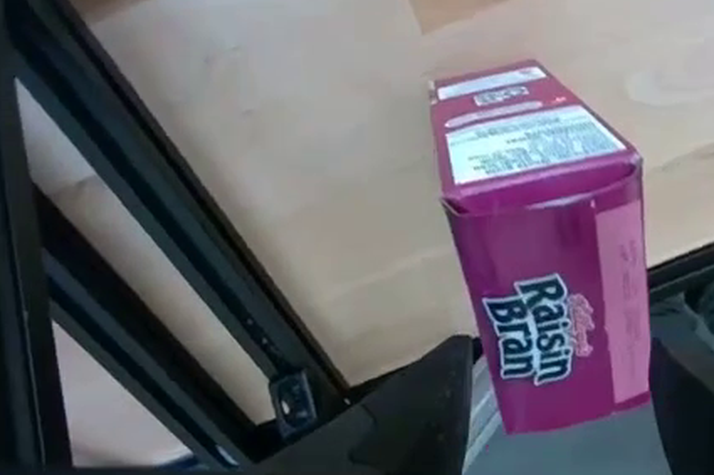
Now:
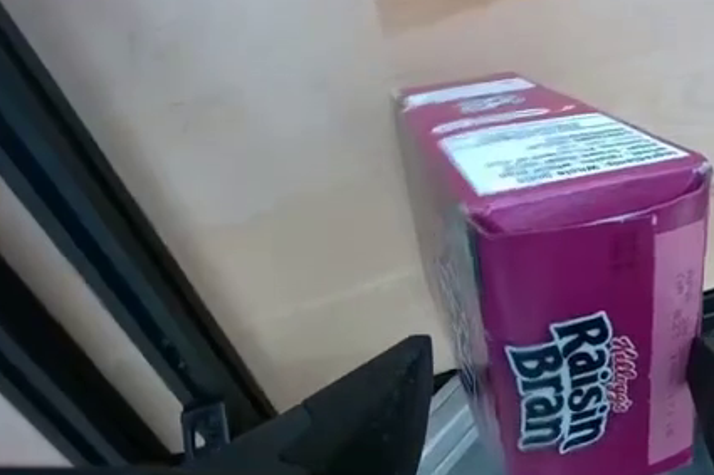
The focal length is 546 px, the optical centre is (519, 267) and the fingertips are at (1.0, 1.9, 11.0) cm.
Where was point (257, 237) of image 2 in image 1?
[319, 225]
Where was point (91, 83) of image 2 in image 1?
[177, 104]
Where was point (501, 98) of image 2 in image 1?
[512, 90]
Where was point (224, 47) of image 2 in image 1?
[283, 60]
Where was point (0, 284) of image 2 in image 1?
[109, 285]
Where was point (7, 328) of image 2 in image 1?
[118, 321]
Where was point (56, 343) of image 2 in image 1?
[157, 332]
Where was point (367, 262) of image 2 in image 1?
[411, 240]
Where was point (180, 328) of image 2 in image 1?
[263, 310]
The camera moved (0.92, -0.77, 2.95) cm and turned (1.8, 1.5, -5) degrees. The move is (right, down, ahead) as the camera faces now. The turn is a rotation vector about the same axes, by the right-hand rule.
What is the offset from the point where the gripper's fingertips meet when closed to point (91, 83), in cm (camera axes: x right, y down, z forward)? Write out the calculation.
Match in image 1: (177, 104)
Lens distortion: small
Corrected for the turn = (177, 104) rotated by (-1.8, -1.5, 5) degrees = (175, 90)
Shift in x = 175 - 91 = 84 px
Pixels from centre = 175 - 519 = -344 px
Depth = (focal length * move right - pixels from centre * move ahead) / shift = (546 * 0.92 - (-344) * 2.95) / 84 = (502.32 - (-1014.8)) / 84 = 1517.12 / 84 = 18.1 cm
Right of the camera: about -14.4 cm
Down from the camera: about -6.2 cm
Offset = (right, down, depth) - fingertips = (-14.4, -6.2, 18.1) - (1.0, 1.9, 11.0) = (-15.4, -8.1, 7.1) cm
Between the fingers? no
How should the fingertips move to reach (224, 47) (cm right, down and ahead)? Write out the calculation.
Match in image 1: (283, 60)
Lens distortion: small
Corrected for the turn = (283, 60) rotated by (-1.8, -1.5, 5) degrees = (287, 57)
Shift in x = 287 - 224 = 63 px
Pixels from centre = 287 - 519 = -232 px
Depth = (focal length * move right - pixels from centre * move ahead) / shift = (546 * 0.92 - (-232) * 2.95) / 63 = (502.32 - (-684.4)) / 63 = 1186.72 / 63 = 18.8 cm
Right of the camera = (x - centre x) * depth / focal length = (224 - 519) * 18.8 / 546 = -10.2 cm
Down from the camera = (y - centre y) * depth / focal length = (47 - 267) * 18.8 / 546 = -7.6 cm
Offset = (right, down, depth) - fingertips = (-10.2, -7.6, 18.8) - (1.0, 1.9, 11.0) = (-11.2, -9.5, 7.8) cm
Between the fingers? no
